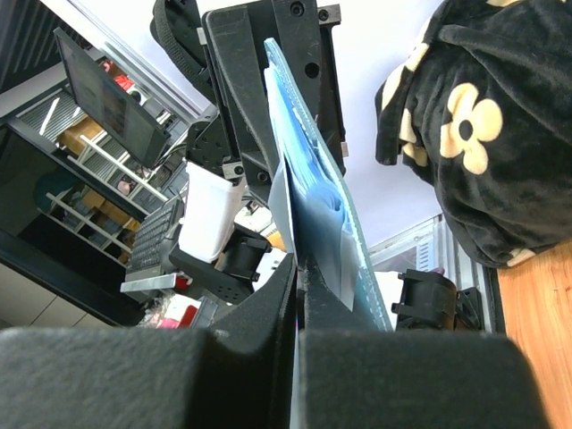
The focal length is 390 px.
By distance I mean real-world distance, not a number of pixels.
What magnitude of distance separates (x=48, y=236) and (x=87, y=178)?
798mm

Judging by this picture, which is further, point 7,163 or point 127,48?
point 7,163

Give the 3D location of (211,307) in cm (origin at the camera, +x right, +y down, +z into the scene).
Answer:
(-71.0, 89.3, 378.0)

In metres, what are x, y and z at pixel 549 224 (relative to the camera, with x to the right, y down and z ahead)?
(0.337, 0.013, 0.464)

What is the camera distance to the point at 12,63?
3.853 metres

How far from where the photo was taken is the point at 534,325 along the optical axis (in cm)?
46.5

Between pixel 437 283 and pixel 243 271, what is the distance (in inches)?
9.82

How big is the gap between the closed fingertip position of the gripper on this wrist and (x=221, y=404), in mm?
108

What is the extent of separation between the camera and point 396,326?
459mm

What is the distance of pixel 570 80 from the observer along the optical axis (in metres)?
0.360

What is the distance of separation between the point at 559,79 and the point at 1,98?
4.840 metres

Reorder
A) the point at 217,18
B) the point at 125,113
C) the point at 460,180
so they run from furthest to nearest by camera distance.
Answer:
1. the point at 125,113
2. the point at 460,180
3. the point at 217,18

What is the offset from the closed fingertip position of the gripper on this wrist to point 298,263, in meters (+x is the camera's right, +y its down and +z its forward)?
(-0.002, -0.002, -0.018)

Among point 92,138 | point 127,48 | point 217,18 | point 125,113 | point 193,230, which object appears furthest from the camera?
point 92,138

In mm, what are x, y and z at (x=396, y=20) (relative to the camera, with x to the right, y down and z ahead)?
(161, -283, 545)

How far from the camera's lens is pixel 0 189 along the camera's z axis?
427.8 cm

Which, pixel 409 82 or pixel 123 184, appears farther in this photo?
pixel 123 184

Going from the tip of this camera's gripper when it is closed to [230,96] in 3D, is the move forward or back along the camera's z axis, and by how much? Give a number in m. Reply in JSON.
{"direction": "forward", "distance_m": 0.063}

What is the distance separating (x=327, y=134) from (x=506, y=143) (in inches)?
12.32

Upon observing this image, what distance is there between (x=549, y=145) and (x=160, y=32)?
15.67 inches

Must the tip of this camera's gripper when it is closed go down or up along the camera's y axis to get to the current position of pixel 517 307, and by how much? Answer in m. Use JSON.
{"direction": "down", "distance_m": 0.109}

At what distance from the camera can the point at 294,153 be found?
13.1cm

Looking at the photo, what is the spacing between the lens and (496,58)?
0.417m

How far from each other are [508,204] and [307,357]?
0.520 metres

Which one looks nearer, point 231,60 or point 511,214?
point 231,60

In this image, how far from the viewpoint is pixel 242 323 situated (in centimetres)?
8.1

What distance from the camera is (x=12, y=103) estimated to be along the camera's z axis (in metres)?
4.003
